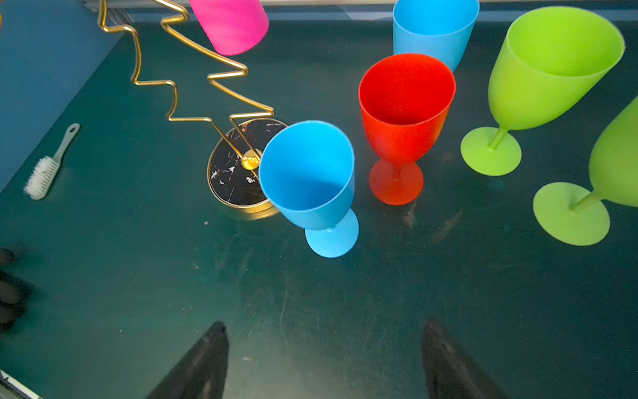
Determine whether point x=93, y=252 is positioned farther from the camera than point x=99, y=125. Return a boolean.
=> false
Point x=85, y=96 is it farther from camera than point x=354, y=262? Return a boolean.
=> true
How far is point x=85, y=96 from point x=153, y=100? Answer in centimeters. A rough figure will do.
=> about 22 cm
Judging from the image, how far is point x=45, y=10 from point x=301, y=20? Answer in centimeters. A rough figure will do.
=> about 59 cm
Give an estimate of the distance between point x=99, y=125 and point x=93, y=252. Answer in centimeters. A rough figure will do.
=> about 29 cm
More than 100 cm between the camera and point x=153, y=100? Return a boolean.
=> false
